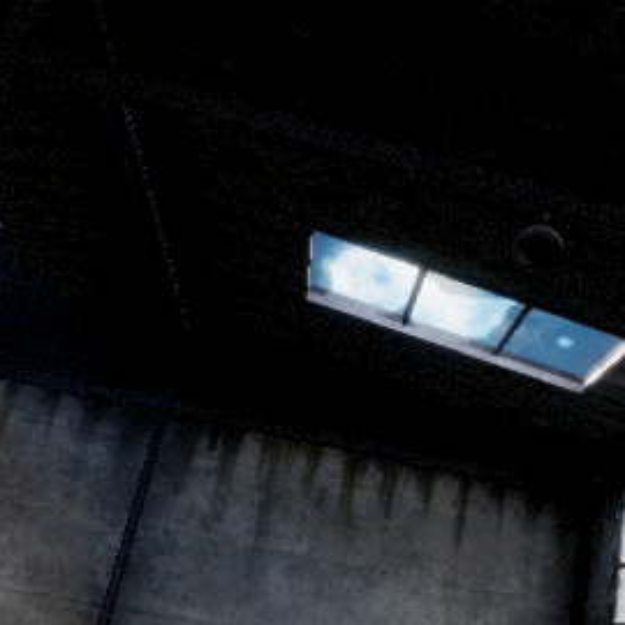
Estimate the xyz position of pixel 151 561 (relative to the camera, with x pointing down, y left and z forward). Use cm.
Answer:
(418, 263, 1241)

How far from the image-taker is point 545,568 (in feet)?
41.0

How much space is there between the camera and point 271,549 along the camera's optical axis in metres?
12.5

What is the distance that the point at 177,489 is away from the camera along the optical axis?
1295 centimetres

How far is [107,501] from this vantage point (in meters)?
12.8

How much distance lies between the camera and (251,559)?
12.5 meters

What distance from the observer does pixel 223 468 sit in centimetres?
1314

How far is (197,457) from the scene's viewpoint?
13.2 m

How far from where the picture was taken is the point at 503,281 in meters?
9.04

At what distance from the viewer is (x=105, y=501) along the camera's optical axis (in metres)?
12.8
